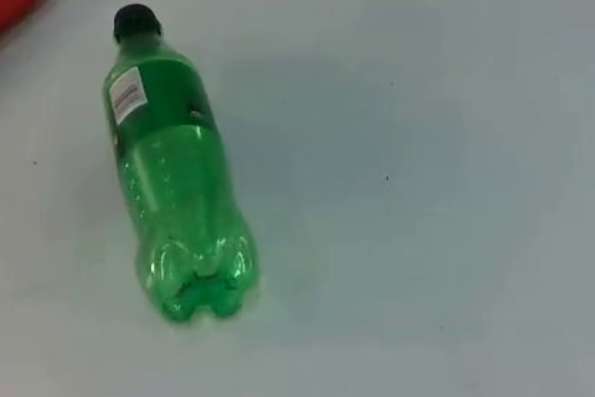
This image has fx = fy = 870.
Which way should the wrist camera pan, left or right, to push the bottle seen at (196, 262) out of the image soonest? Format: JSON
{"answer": "right"}

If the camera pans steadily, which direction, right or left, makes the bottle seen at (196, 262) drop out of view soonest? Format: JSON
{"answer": "right"}

